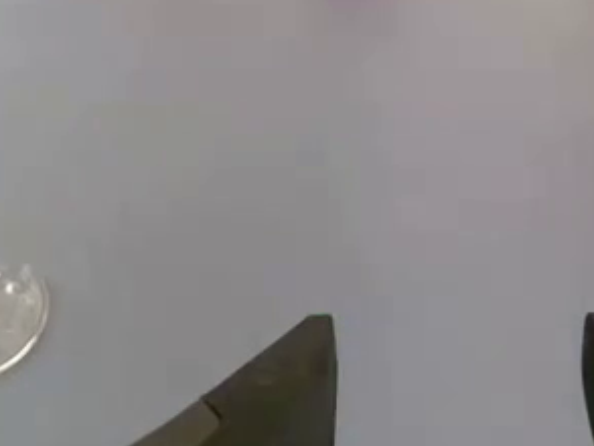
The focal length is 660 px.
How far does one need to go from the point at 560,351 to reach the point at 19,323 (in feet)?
0.71

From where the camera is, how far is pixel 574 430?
0.785ft

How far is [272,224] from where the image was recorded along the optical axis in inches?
11.84

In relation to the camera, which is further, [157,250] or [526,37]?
[526,37]

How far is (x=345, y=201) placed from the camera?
0.31 metres

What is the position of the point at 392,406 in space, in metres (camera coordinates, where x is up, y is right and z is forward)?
(-0.070, 0.037, 0.247)

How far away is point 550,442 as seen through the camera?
0.24m

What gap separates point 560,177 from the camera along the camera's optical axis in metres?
0.32

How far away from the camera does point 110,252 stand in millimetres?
292

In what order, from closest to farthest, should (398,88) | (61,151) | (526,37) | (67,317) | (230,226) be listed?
1. (67,317)
2. (230,226)
3. (61,151)
4. (398,88)
5. (526,37)

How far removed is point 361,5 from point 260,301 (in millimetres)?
215

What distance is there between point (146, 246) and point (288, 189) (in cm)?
6.8

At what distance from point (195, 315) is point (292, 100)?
0.438 ft

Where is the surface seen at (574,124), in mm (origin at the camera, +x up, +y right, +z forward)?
(54, 151, 341)

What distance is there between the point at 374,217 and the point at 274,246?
0.05m

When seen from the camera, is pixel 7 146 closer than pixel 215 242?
No

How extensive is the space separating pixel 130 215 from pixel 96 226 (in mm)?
15

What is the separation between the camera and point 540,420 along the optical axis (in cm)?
24.2

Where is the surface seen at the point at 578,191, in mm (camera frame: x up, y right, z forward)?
(16, 140, 312)

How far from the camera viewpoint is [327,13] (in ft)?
1.30

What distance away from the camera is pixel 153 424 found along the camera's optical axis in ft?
0.81

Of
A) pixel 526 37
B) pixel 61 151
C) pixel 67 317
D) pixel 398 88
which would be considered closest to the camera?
pixel 67 317

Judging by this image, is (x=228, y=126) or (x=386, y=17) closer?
(x=228, y=126)
